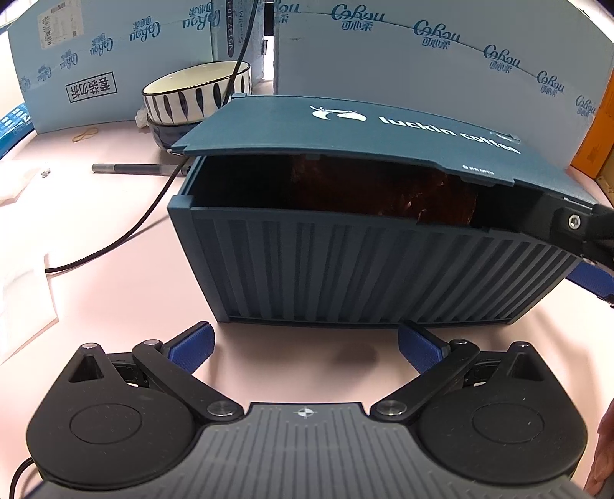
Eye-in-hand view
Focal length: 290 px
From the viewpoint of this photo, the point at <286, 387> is 6 in away.
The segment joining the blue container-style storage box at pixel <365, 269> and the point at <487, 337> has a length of 5 in.
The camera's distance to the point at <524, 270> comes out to 5 in.
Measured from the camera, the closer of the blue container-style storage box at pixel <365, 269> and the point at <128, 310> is the blue container-style storage box at pixel <365, 269>.
